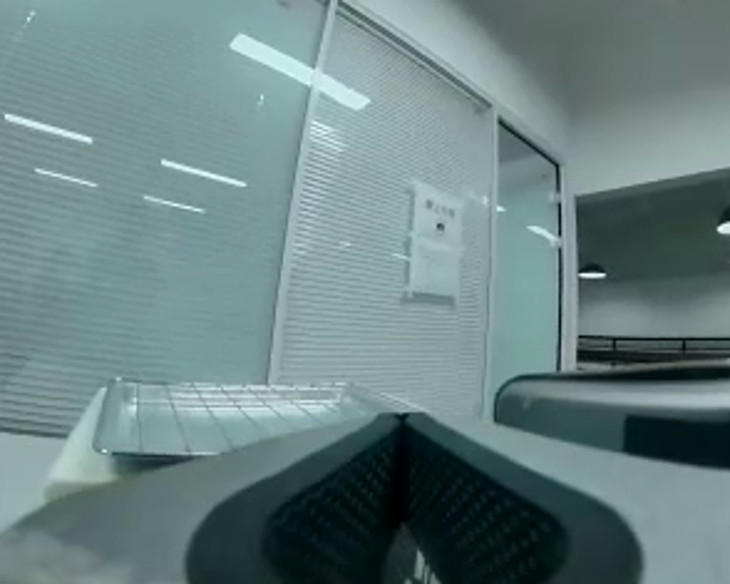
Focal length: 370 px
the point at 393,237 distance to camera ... 5 feet
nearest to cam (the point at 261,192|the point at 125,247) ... the point at 125,247
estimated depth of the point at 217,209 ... 3 feet
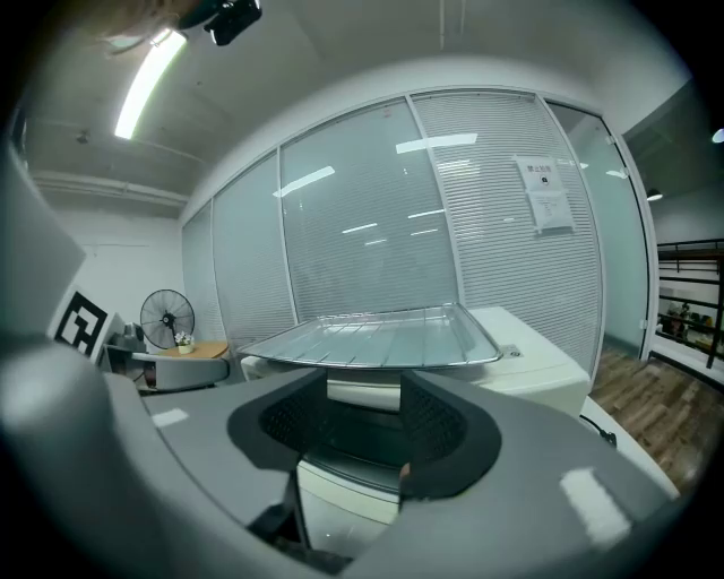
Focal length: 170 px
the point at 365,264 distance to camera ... 3 feet
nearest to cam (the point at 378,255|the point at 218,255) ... the point at 378,255
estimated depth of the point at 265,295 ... 4 feet
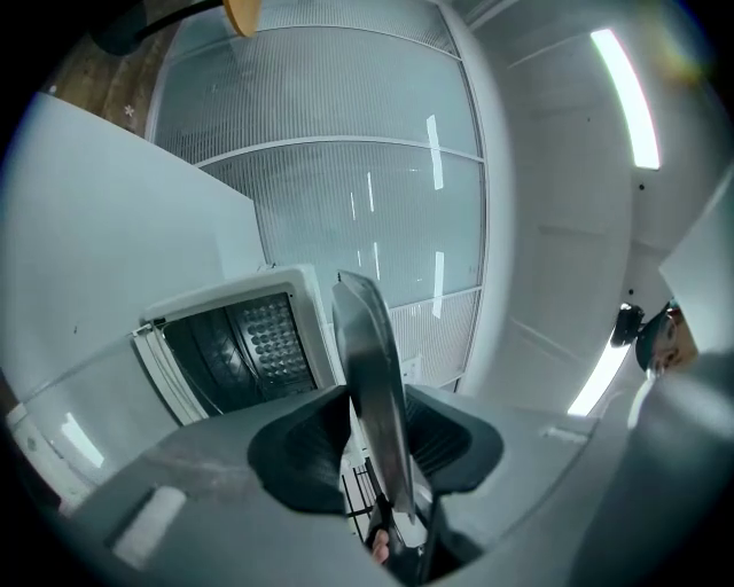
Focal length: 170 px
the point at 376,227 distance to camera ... 3 feet
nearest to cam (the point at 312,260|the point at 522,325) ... the point at 312,260
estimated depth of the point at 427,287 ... 4 feet
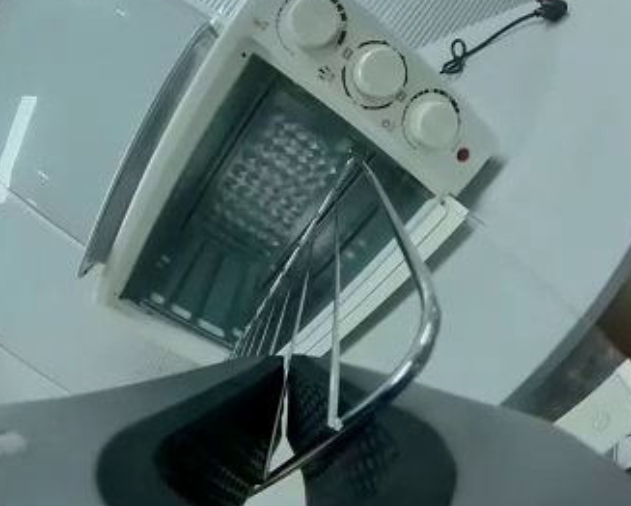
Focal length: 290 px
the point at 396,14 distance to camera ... 3 feet
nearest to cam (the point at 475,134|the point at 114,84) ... the point at 475,134
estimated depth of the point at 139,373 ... 4 feet
